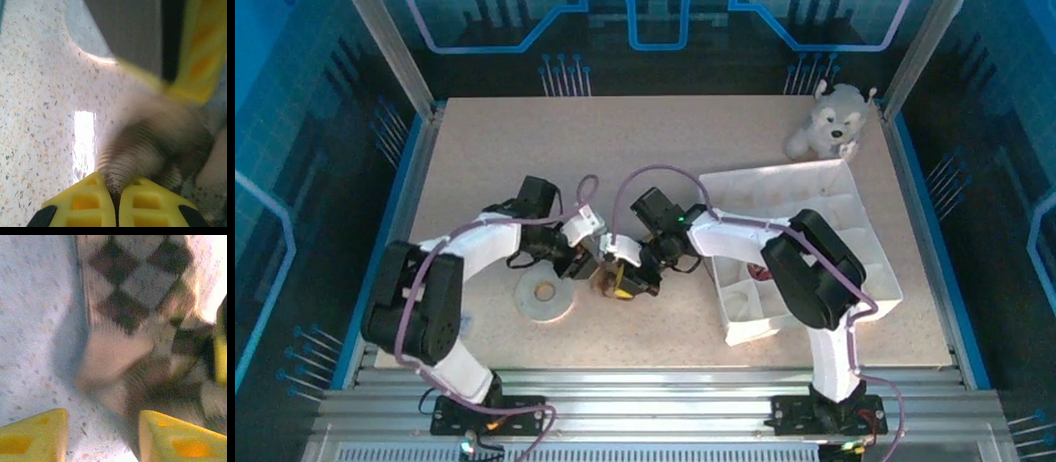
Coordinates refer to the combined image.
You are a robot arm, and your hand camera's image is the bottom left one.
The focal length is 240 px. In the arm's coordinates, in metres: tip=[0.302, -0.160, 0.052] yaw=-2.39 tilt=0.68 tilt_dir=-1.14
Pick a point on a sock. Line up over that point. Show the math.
Sock: at (138, 283)
Spot straight below the gripper: (84, 409)
Error right in the image ≈ 0.032 m
Error up in the image ≈ 0.077 m
Image right, in the arm's axes = (cos(yaw), sin(yaw)) = (cos(-2.39), sin(-2.39)) = (-0.731, -0.683)
Image up, in the arm's axes = (-sin(yaw), cos(yaw)) = (0.683, -0.731)
Move = error right × image right + error up × image up = 0.032 × (-0.731, -0.683) + 0.077 × (0.683, -0.731) = (0.029, -0.078) m
Goal = tip + move = (0.302, -0.160) + (0.029, -0.078) = (0.331, -0.238) m
Distance to move = √(0.029² + (-0.078)²) = 0.083 m
Already lined up (within 0.02 m)? 0.083 ≥ 0.02, so no
